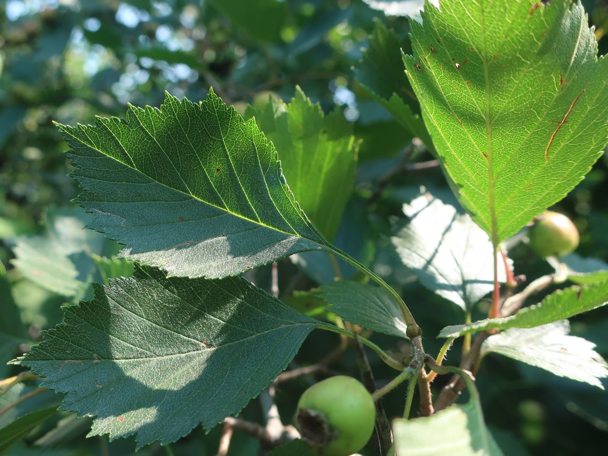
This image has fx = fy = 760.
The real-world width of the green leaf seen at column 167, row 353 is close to four centimetres.
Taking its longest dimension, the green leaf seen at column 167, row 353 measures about six centimetres.
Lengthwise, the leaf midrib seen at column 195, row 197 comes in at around seven centimetres.
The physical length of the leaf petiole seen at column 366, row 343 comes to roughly two centimetres.
